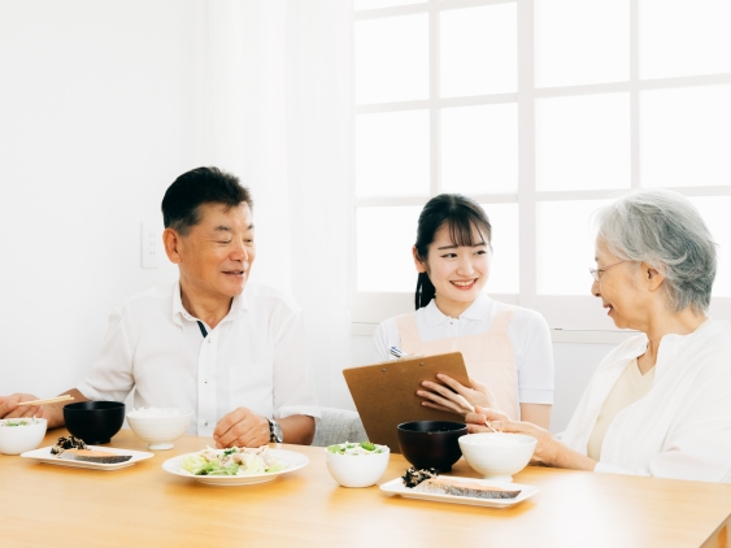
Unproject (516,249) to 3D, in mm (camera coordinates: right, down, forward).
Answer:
(537, -86, 2979)

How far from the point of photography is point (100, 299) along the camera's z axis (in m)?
2.70

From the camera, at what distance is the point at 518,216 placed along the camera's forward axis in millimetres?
2885

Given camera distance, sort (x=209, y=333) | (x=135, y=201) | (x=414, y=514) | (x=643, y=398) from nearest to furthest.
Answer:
(x=414, y=514)
(x=643, y=398)
(x=209, y=333)
(x=135, y=201)

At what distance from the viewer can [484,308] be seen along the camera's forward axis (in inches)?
103

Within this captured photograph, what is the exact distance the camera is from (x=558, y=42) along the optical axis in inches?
113

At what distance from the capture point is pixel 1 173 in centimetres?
236

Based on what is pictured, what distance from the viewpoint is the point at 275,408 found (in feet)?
7.86

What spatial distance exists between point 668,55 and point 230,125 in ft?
5.04

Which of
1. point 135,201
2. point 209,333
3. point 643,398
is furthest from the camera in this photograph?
point 135,201

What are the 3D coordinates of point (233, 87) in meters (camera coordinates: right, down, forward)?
(-0.49, -0.69, 3.10)

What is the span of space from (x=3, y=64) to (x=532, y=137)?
1648 millimetres

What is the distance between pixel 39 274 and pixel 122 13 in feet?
3.07

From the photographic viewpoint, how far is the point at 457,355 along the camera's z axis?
1.77 m

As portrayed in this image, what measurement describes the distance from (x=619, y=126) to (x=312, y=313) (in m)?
1.25

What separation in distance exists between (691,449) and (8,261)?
1.84m

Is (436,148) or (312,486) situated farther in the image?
(436,148)

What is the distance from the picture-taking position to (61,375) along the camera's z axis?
2564 mm

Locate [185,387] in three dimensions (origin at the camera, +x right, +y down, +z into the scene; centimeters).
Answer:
(-50, 31, 234)

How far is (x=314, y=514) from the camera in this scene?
4.33 ft

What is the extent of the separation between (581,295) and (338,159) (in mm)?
981

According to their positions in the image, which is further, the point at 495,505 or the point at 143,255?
the point at 143,255

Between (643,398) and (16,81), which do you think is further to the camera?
(16,81)
